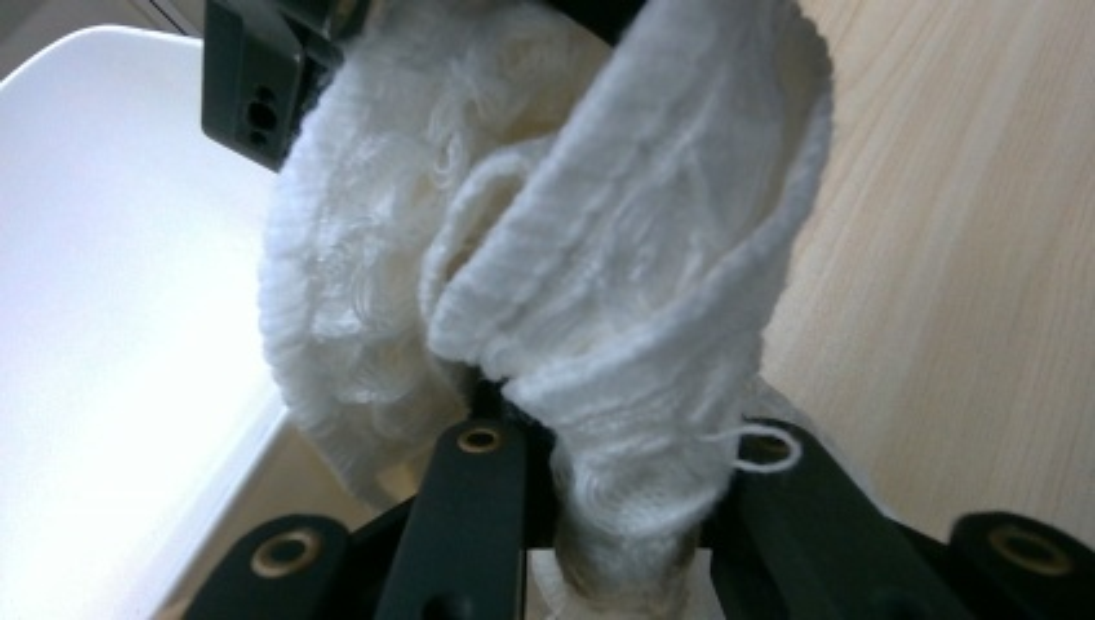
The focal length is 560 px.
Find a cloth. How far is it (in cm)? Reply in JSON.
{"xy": [546, 200], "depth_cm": 5.7}
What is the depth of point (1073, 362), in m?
0.167
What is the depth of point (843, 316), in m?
0.198
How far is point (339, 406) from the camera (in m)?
0.082
